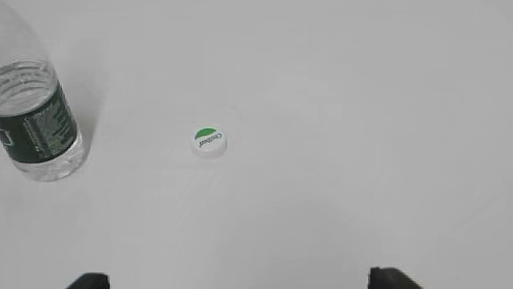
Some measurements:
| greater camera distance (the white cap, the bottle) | The white cap |
